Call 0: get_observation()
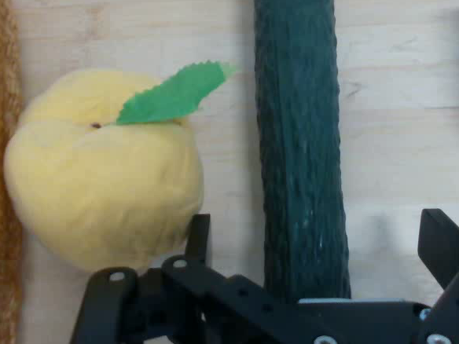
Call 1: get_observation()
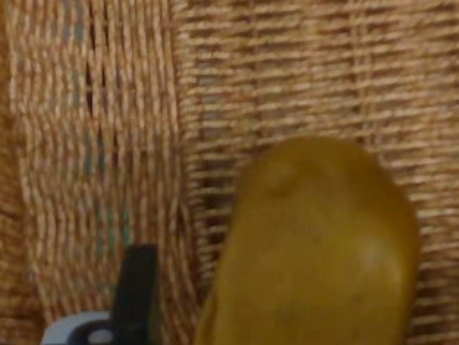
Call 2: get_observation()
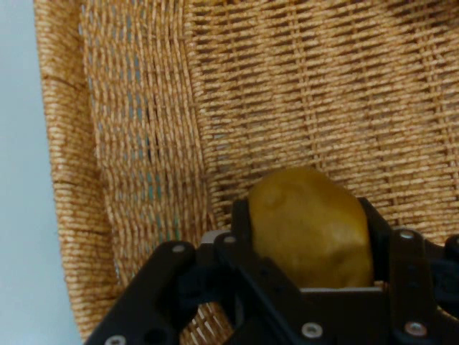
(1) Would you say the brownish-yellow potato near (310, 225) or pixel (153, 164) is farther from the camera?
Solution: Pixel (153, 164)
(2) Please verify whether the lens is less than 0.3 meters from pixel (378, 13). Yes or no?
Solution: Yes
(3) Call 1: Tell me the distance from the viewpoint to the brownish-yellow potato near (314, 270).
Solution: 0.216 meters
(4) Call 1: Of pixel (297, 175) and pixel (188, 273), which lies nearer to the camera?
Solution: Pixel (297, 175)
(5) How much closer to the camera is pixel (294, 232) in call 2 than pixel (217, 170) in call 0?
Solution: 0.076 meters
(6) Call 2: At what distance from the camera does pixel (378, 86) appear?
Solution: 0.214 meters
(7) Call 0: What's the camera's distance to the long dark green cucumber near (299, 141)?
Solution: 0.199 meters
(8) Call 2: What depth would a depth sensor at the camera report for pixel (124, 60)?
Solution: 0.223 meters
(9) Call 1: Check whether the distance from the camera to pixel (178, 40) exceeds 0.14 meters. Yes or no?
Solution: Yes
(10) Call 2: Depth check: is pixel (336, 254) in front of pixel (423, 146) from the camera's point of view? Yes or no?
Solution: Yes
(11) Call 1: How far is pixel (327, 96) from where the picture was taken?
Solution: 0.274 meters
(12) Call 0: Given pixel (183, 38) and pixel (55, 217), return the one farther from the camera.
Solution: Pixel (183, 38)
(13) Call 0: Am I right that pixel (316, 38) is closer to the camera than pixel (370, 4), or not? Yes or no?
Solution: Yes
